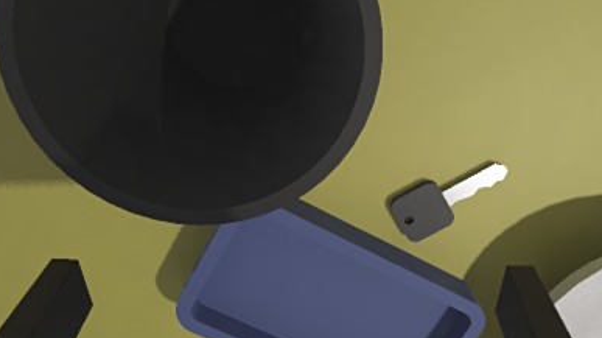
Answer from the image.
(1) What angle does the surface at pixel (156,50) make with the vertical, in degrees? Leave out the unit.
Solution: 11
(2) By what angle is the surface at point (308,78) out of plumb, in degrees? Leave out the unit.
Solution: 11
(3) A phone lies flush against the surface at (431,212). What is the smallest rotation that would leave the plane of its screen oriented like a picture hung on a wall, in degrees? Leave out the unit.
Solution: 90
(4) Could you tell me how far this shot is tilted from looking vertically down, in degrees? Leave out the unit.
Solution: 22
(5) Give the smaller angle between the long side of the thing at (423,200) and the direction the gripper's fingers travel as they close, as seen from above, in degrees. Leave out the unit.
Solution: 30
